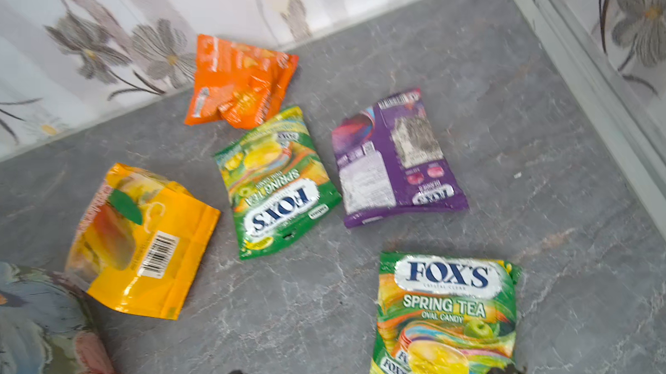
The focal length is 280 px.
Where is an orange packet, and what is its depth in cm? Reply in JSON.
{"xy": [242, 76], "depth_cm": 40.3}
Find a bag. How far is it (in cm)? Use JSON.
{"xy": [144, 229], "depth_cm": 32.2}
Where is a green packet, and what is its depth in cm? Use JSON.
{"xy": [282, 192], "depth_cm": 33.9}
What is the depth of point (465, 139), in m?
0.347
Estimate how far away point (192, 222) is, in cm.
33.0
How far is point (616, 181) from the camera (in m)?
0.292
